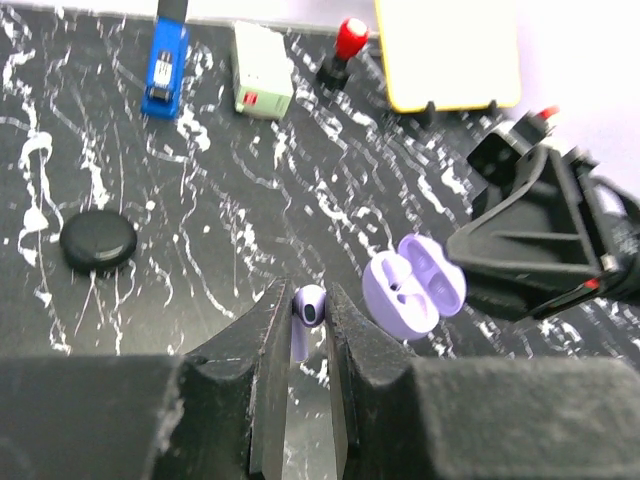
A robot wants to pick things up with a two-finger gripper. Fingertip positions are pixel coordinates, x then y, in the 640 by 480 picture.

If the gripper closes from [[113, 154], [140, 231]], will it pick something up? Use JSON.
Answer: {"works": false, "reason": "finger_hits_object"}

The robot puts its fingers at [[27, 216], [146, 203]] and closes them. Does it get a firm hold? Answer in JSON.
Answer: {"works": false, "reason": "slips"}

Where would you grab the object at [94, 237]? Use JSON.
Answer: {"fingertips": [[43, 251], [151, 241]]}

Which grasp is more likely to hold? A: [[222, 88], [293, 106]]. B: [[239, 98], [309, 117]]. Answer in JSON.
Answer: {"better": "A", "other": "finger_hits_object"}

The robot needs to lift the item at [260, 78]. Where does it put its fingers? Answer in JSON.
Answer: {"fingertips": [[223, 89], [291, 104]]}

